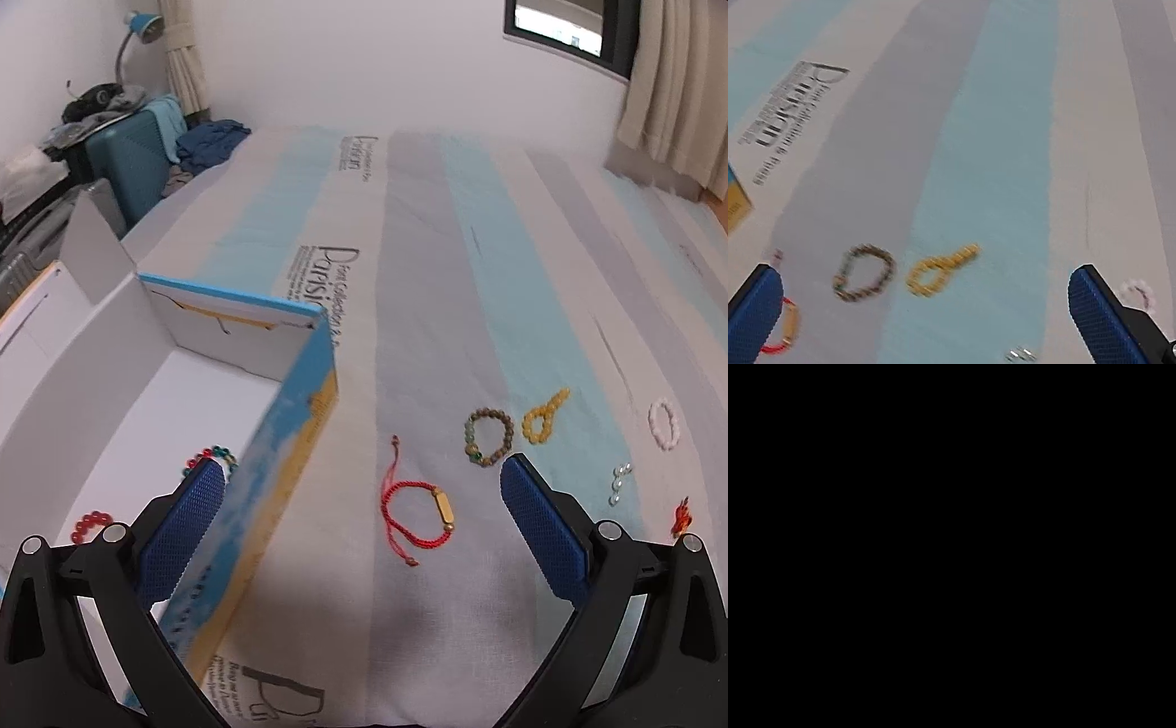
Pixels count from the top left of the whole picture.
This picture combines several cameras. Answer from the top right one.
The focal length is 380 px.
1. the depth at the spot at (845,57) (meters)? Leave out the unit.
0.615
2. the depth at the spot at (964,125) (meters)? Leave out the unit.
0.521
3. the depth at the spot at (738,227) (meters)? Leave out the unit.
0.383
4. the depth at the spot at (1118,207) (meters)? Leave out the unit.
0.441
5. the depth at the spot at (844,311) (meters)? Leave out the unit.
0.341
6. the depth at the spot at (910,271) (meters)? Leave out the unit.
0.373
